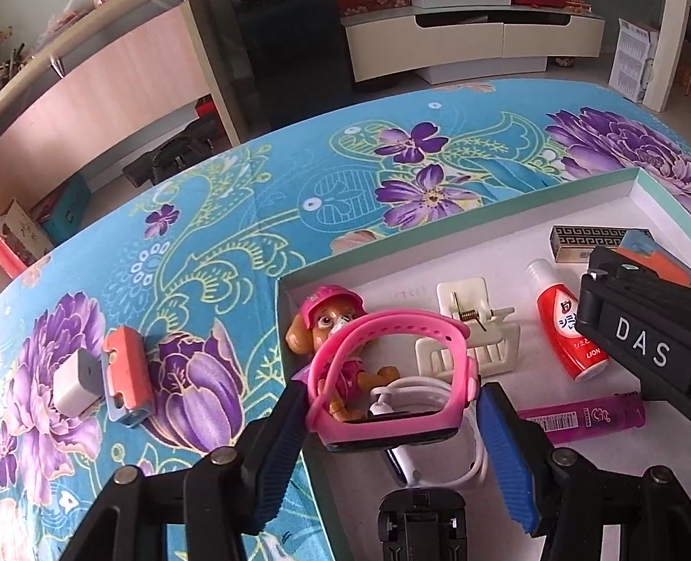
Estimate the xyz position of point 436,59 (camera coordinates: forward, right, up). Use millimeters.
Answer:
(1140, 324, 866)

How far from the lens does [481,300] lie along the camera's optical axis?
0.492ft

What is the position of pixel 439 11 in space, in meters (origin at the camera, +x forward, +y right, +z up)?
(0.997, 0.312, 1.018)

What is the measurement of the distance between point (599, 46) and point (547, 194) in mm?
1864

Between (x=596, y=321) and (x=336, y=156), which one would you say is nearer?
(x=596, y=321)

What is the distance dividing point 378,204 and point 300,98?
106.4 centimetres

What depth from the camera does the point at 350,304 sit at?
0.181m

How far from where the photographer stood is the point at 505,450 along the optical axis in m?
0.075

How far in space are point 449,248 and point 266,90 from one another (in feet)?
3.697

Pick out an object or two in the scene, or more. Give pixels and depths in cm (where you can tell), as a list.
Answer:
- floral cloth (211, 235): 28.2 cm
- box (457, 229): 21.0 cm
- white cable (462, 464)
- black toy car (421, 556): 10.2 cm

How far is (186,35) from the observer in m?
0.950

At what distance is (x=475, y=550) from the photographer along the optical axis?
119mm

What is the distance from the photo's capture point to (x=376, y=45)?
3.467 ft

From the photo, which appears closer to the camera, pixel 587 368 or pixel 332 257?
pixel 587 368

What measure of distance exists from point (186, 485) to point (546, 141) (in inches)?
13.95

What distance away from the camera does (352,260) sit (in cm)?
20.8

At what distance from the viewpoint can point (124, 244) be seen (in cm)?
31.0

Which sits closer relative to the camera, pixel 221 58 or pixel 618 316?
pixel 618 316
